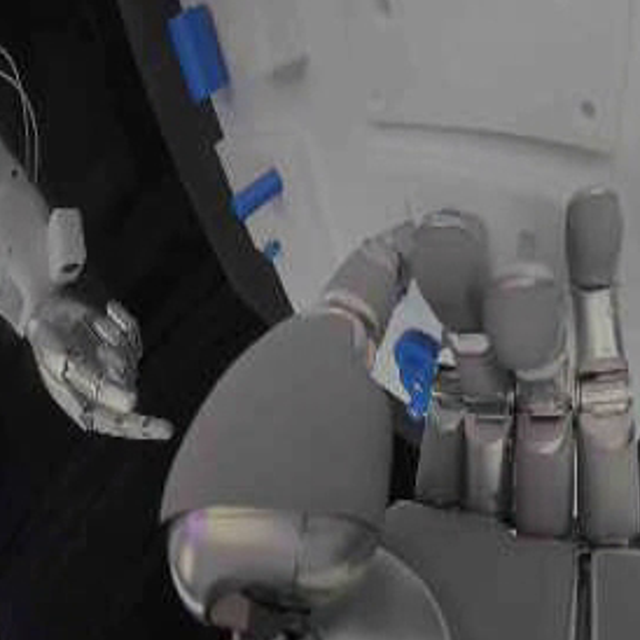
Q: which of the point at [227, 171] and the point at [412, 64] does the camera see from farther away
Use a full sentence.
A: Checking the point at [227, 171] against the point at [412, 64], the farther from the camera turns out to be the point at [227, 171].
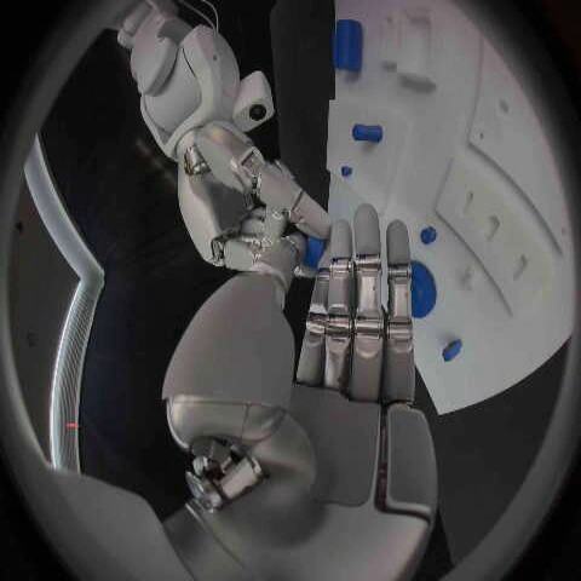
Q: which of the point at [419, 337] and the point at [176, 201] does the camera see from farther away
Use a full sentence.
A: Checking the point at [419, 337] against the point at [176, 201], the farther from the camera turns out to be the point at [176, 201].
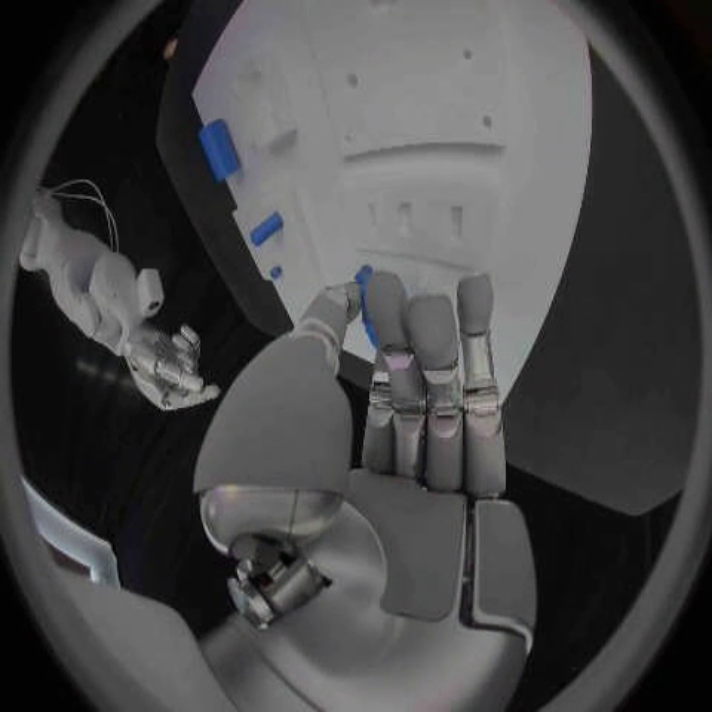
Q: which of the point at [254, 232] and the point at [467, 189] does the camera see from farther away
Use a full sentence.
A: Checking the point at [254, 232] against the point at [467, 189], the farther from the camera turns out to be the point at [254, 232].
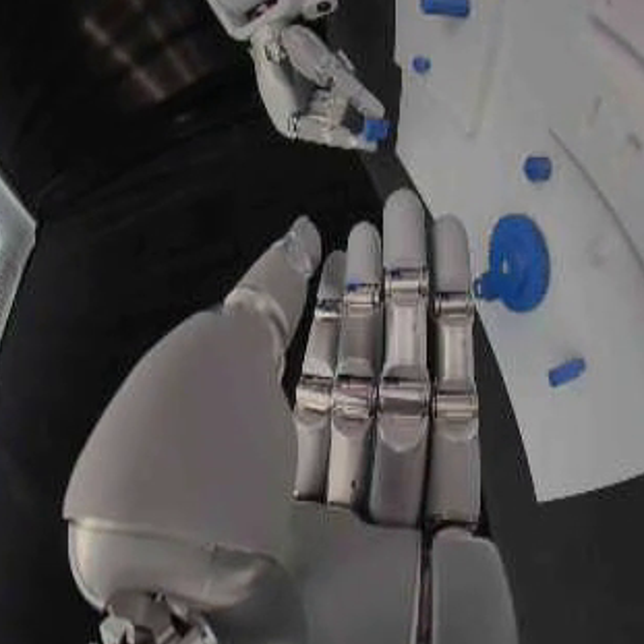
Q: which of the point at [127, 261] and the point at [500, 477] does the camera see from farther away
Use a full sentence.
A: Checking the point at [127, 261] against the point at [500, 477], the farther from the camera turns out to be the point at [127, 261].
